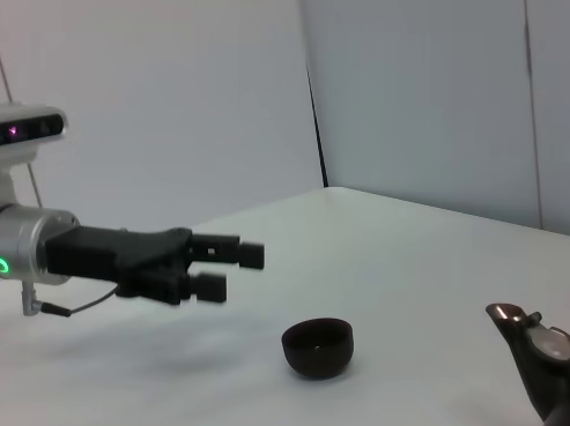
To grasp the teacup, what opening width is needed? approximately 5 cm
